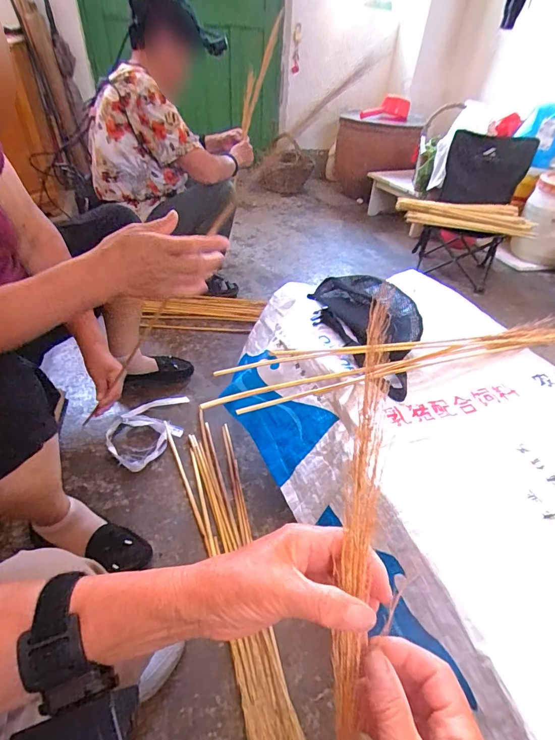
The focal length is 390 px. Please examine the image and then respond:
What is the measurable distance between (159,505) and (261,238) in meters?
1.390

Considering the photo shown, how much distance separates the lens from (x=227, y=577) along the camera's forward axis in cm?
24.4

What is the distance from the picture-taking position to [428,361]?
73.3 cm

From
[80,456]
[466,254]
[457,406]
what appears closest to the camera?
[457,406]

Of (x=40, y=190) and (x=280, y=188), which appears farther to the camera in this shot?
(x=280, y=188)

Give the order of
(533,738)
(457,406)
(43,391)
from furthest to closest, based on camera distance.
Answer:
(457,406) → (43,391) → (533,738)

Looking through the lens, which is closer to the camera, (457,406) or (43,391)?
(43,391)

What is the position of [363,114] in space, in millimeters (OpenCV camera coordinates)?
(408, -1210, 1853)

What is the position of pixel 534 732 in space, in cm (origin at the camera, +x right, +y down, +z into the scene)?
(23.2, 32.7, 35.2)

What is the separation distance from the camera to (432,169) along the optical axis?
158.7 cm

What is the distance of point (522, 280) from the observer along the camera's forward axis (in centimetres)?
160.4

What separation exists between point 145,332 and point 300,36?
139.4 cm

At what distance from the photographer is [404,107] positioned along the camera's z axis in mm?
1876

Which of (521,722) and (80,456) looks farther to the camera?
(80,456)

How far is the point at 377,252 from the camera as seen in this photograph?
1.756 meters

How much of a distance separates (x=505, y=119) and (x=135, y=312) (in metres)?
1.772

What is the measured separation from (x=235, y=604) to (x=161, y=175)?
4.234ft

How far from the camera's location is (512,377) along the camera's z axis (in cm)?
71.4

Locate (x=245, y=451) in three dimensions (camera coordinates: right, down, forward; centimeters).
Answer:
(-7.7, 19.5, 94.3)

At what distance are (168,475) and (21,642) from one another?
0.661 meters

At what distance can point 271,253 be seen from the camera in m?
1.740

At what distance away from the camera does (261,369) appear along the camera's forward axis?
2.682 ft

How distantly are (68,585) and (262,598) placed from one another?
133 millimetres
